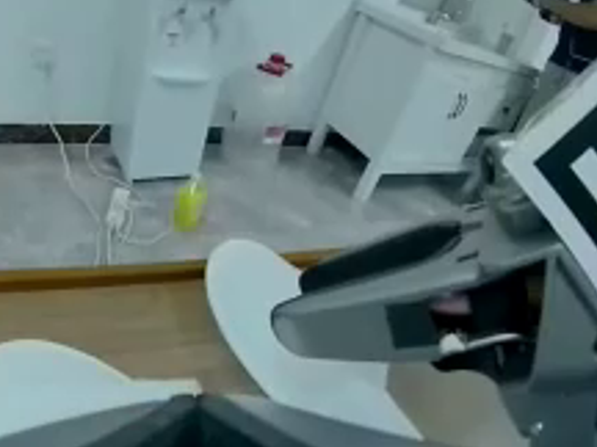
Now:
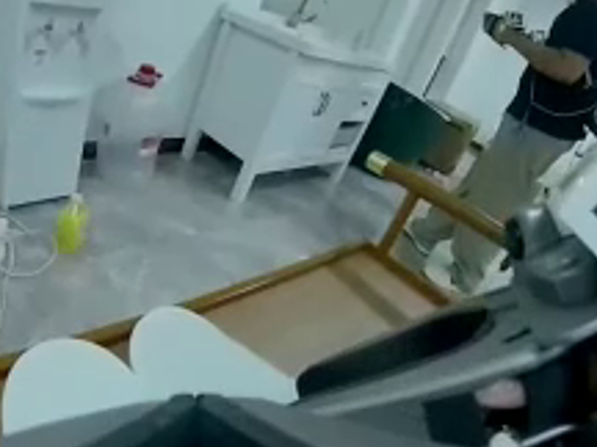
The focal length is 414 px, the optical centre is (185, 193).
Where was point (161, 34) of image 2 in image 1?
[295, 25]
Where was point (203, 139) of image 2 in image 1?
[330, 134]
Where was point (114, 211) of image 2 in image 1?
[233, 194]
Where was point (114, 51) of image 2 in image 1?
[246, 38]
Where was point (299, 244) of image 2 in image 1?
hidden
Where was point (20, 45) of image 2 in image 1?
[154, 28]
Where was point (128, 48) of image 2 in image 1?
[260, 36]
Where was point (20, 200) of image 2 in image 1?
[144, 174]
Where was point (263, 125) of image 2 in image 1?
[393, 123]
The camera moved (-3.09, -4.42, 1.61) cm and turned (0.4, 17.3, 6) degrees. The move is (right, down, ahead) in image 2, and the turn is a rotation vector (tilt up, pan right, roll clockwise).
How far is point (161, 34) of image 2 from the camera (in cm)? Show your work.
Same point in image 1: (295, 25)
Lens distortion: too large to triangulate
Depth ≈ 174.2 cm
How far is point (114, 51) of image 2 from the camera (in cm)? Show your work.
Same point in image 1: (246, 38)
Lens distortion: too large to triangulate
Depth ≈ 165.4 cm
